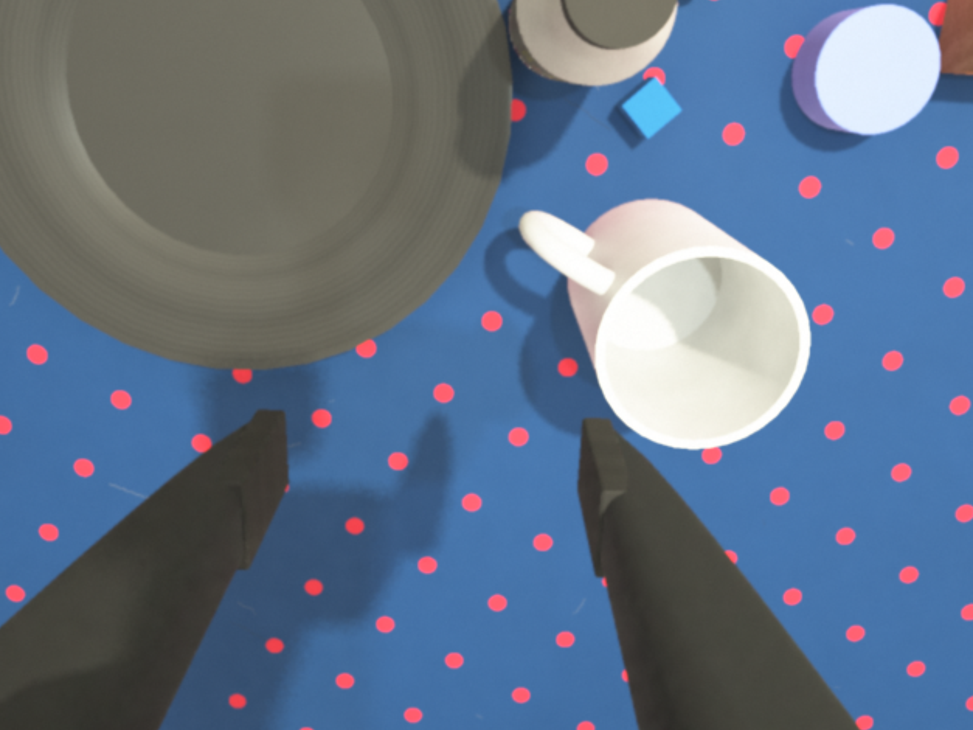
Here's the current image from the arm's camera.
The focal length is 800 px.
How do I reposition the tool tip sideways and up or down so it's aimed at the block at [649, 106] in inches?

3.3 inches to the right, 2.7 inches up

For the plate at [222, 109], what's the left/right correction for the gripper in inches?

4.2 inches to the left

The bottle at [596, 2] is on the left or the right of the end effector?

right

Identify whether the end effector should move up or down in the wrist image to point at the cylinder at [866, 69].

up

